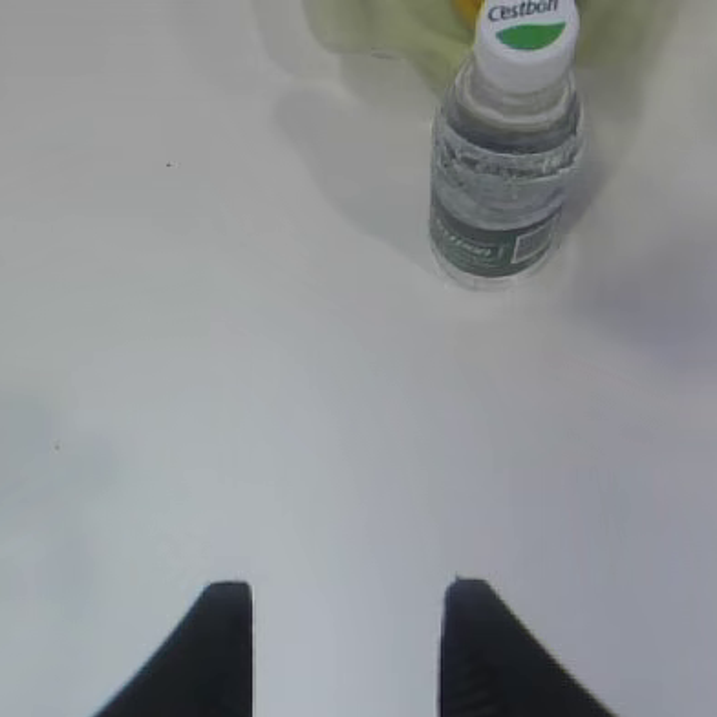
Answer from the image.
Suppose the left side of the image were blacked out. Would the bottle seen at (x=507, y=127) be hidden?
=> No
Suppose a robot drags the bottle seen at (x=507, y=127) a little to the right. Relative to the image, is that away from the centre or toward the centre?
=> Away from the centre
